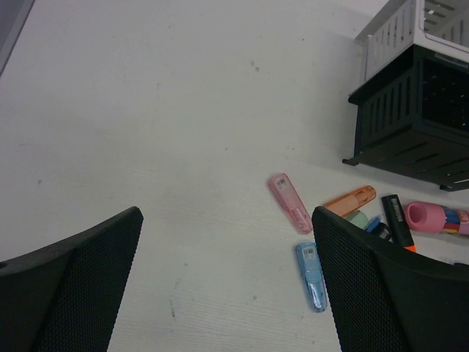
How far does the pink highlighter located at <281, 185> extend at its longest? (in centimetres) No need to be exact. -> 9 cm end to end.
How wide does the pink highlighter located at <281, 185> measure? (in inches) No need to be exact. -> About 1 in, judging by the image.
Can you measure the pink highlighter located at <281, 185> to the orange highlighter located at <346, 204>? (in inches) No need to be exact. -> 4 in
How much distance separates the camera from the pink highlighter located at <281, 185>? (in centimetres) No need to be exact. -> Roughly 37 cm from the viewpoint.
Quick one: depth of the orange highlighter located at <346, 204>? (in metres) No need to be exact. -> The orange highlighter located at <346, 204> sits about 0.38 m away.
